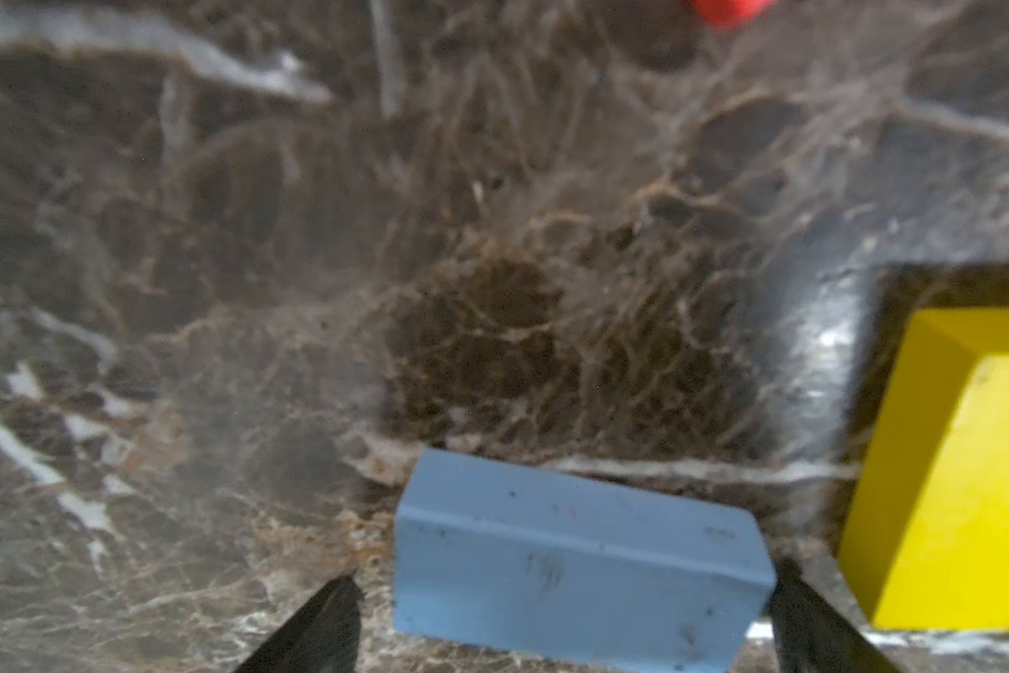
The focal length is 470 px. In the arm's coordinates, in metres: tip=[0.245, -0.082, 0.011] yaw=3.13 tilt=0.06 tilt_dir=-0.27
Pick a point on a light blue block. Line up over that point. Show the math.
Light blue block: pixel (545, 563)
Spot straight below the gripper: (567, 604)
Offset right in the image ≈ -0.002 m
Offset up in the image ≈ 0.026 m
Image right, in the arm's axes = (cos(yaw), sin(yaw)) = (cos(3.13), sin(3.13)) = (-1.000, 0.012)
Image up, in the arm's axes = (-sin(yaw), cos(yaw)) = (-0.012, -1.000)
Move = offset right * image right + offset up * image up = -0.002 * (-1.000, 0.012) + 0.026 * (-0.012, -1.000) = (0.002, -0.026) m
Target = tip + move = (0.245, -0.082) + (0.002, -0.026) = (0.247, -0.108) m
Length of the move = sqrt(0.002^2 + (-0.026)^2) = 0.026 m
Lined up before the move (within 0.02 m)? 0.026 >= 0.02, so no
